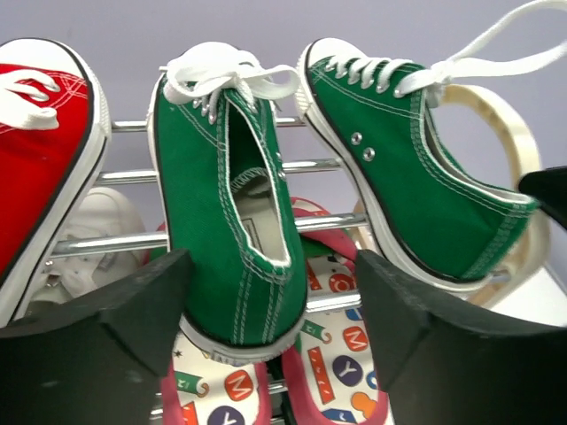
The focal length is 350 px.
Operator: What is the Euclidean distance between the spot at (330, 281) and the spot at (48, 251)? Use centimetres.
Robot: 25.0 cm.
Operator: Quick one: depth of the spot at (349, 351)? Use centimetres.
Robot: 30.4 cm.
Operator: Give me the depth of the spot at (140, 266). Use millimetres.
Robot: 337 mm.
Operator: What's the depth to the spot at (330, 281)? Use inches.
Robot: 14.0 in.
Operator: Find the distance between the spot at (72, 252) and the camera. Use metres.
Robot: 0.193 m.
